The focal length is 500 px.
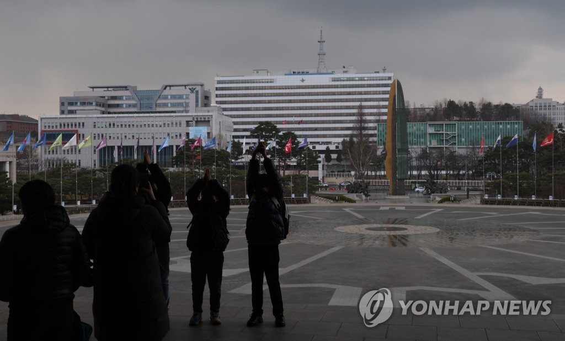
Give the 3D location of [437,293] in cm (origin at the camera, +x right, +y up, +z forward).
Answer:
(323, -258, 1055)

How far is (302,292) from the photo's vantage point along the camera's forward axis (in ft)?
35.4

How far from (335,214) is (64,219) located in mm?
29693

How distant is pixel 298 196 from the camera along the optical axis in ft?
168

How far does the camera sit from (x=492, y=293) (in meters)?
10.6

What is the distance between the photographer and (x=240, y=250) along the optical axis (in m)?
17.8

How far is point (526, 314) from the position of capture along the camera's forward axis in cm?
853

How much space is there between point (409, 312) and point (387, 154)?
43.2 m

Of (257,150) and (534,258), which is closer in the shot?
(257,150)

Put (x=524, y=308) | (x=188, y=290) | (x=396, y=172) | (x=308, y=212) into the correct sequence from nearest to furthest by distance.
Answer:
(x=524, y=308), (x=188, y=290), (x=308, y=212), (x=396, y=172)

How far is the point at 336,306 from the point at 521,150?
71.2 m

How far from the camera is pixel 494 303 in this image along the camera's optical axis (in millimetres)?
9445

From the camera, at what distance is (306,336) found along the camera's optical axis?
686 centimetres

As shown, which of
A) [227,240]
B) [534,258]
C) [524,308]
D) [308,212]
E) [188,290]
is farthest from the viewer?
[308,212]

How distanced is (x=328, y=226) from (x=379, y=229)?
2962mm

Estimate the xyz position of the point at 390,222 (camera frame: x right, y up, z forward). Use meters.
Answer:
(5.93, -2.84, 27.75)

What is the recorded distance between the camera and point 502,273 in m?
13.1

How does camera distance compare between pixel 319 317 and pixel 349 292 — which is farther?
pixel 349 292

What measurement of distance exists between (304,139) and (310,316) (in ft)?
159

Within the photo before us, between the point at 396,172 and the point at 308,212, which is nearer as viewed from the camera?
the point at 308,212

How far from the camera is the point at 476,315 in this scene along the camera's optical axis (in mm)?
8320

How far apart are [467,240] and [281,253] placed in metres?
7.80

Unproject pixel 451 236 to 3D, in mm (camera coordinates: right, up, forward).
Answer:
(7045, -2770, 21031)
